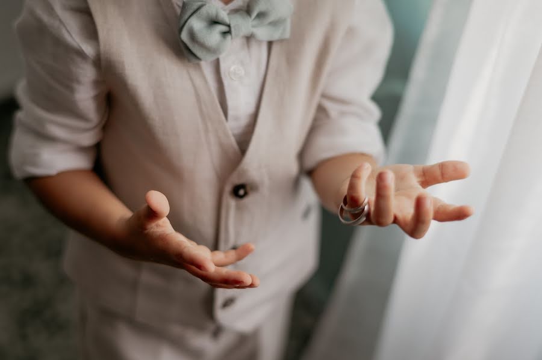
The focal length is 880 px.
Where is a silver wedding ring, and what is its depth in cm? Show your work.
Location: (353, 211)
Edges: (338, 214), (368, 210)
Apparent span = √((368 - 338)² + (214 - 210)²) = 30 px
Actual span ≈ 2.1 cm
Distance from the camera = focal length · actual span / apparent span = 880 · 2.1 / 30 = 61.6 cm
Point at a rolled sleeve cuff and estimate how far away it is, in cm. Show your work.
Location: (45, 156)
Edges: (9, 153), (94, 160)
Apparent span = √((94 - 9)² + (160 - 153)²) = 85 px
Actual span ≈ 7.0 cm
Distance from the camera = focal length · actual span / apparent span = 880 · 7.0 / 85 = 72.5 cm
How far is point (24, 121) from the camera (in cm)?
71.6
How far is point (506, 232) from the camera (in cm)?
67.4
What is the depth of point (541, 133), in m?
0.634
